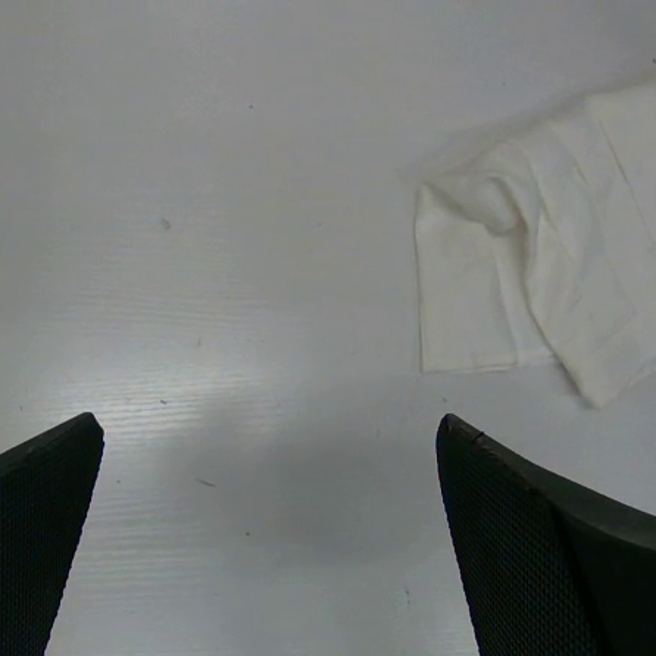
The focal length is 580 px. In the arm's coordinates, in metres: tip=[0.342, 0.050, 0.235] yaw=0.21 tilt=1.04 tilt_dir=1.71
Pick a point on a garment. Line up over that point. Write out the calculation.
Garment: at (590, 246)
Spot straight below the gripper: (240, 437)
Gap right in the image ≈ 0.246 m
Gap up in the image ≈ 0.136 m
Image right, in the arm's axes = (cos(yaw), sin(yaw)) = (cos(0.21), sin(0.21)) = (0.978, 0.208)
Image up, in the arm's axes = (-sin(yaw), cos(yaw)) = (-0.208, 0.978)
Move = gap right × image right + gap up × image up = 0.246 × (0.978, 0.208) + 0.136 × (-0.208, 0.978) = (0.212, 0.184) m
New position = tip + move = (0.342, 0.050) + (0.212, 0.184) = (0.554, 0.234) m
Distance to move = √(0.212² + 0.184²) = 0.281 m
Lined up to begin with (within 0.02 m)? 0.281 ≥ 0.02, so no
